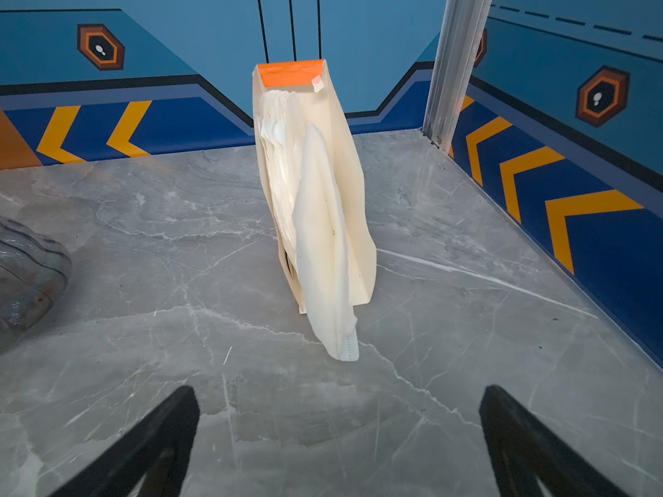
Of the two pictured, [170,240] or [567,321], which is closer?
[567,321]

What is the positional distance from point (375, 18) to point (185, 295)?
0.397 m

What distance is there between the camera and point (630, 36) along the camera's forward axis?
21.7 centimetres

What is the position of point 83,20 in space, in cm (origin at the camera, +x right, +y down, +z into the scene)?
(-27.4, -23.8, 31.5)

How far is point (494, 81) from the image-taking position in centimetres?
35.7

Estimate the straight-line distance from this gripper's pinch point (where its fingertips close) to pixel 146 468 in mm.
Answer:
54

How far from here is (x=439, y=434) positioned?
163 millimetres

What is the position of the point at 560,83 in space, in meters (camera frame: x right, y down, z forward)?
(0.239, -0.162, 0.277)

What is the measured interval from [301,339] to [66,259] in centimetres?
19.9

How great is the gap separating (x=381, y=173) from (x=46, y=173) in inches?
16.23

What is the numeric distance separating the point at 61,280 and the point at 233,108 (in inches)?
11.32

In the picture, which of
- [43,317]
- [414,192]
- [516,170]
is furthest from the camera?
[516,170]

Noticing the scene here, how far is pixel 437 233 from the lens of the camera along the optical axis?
27.5 cm

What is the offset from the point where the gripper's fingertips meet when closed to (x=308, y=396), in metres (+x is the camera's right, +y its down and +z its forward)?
(-0.017, 0.039, 0.083)

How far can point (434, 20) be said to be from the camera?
38.3cm

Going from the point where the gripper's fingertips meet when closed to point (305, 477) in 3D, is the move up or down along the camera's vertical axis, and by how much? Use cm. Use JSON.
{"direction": "down", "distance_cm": 6.6}

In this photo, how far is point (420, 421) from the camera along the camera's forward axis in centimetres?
16.7

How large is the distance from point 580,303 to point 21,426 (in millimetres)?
387

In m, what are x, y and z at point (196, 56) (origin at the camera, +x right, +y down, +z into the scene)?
(-0.171, -0.229, 0.357)

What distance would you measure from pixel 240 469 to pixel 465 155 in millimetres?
460

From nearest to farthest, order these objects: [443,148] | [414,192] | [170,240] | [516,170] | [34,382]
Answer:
[34,382] < [170,240] < [414,192] < [516,170] < [443,148]

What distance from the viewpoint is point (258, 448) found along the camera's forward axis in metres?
0.161

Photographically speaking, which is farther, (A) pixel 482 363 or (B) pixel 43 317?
(B) pixel 43 317

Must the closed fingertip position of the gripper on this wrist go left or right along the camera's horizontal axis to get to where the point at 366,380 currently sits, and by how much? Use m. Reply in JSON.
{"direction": "right", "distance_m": 0.020}

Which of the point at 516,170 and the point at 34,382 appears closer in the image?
the point at 34,382

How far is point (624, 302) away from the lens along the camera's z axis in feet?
0.821

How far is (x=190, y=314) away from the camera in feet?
0.720
